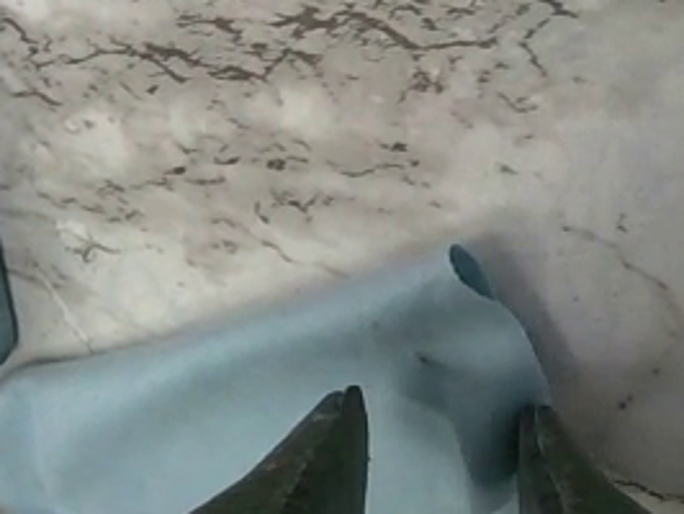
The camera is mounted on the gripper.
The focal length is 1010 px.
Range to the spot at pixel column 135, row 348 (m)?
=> Looks like 0.190 m.
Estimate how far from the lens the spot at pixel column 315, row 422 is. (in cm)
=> Roughly 13.4 cm.
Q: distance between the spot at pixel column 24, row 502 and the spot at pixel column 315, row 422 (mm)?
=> My estimate is 119 mm.
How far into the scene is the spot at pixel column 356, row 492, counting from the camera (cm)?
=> 13.5 cm or so.
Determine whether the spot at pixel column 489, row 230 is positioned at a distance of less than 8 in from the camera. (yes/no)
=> Yes
